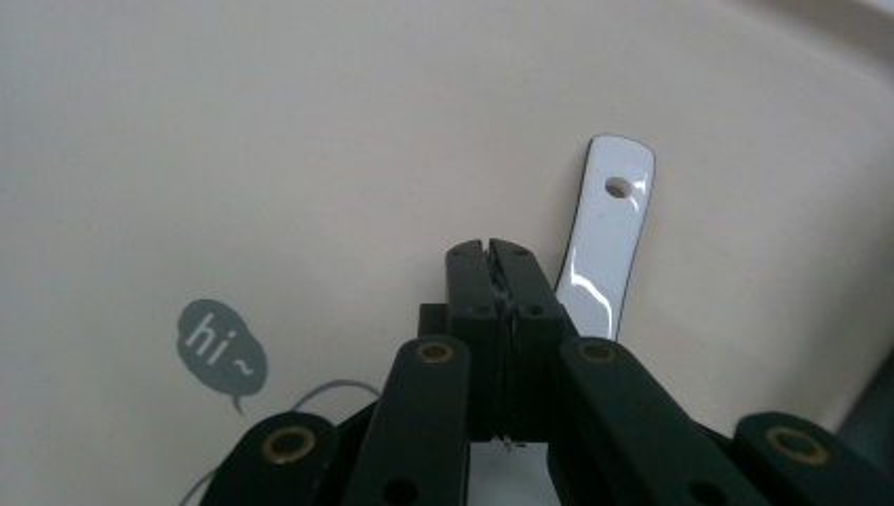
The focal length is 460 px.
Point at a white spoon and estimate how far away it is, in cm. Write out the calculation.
Location: (612, 226)
Endpoints: (572, 229), (636, 243)
Span in the image = √((636 − 572)² + (243 − 229)²) = 66 px
True span ≈ 1.7 cm
Depth = focal length × true span / span in the image = 460 × 1.7 / 66 = 11.8 cm
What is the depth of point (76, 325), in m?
0.129
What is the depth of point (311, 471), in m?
0.051
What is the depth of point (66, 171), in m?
0.147
